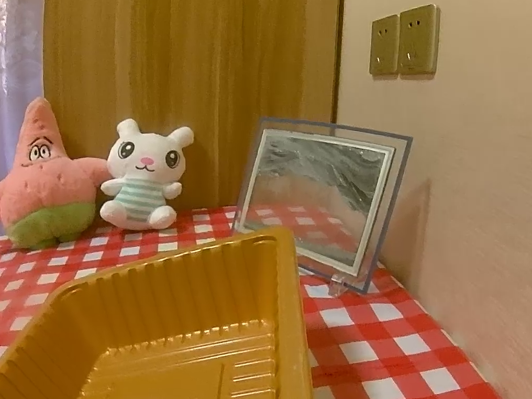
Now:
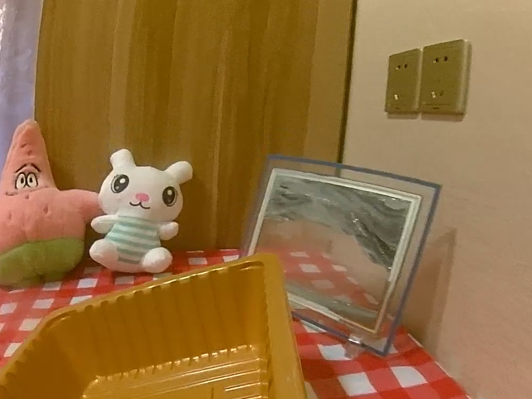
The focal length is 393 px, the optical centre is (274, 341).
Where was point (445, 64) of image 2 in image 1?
[418, 28]
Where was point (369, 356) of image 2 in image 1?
[351, 295]
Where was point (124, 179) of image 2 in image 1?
[130, 145]
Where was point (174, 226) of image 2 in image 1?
[178, 186]
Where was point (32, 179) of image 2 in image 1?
[45, 150]
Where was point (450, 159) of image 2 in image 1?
[424, 114]
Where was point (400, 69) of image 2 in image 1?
[381, 34]
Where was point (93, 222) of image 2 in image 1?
[103, 186]
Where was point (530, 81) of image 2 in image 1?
[489, 39]
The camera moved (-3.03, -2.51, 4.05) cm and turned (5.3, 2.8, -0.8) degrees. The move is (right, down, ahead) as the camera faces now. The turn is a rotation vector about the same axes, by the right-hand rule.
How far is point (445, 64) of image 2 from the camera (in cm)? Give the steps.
Same point in image 1: (418, 28)
Lens distortion: too large to triangulate
Depth ~ 29.7 cm
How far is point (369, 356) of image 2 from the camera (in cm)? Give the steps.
Same point in image 1: (351, 295)
Lens distortion: small
With the camera's turn undone = (351, 295) rotated by (-5.3, -2.8, 0.8) degrees = (331, 333)
Parallax in x = 331 - 369 = -38 px
Pixels from centre = 331 - 274 = 57 px
Depth = (focal length * move right - pixels from centre * move ahead) / parallax = (393 * (-3.03) - 57 * 4.05) / (-38) = (-1190.79 - 230.85) / (-38) = -1421.64 / (-38) = 37.4 cm
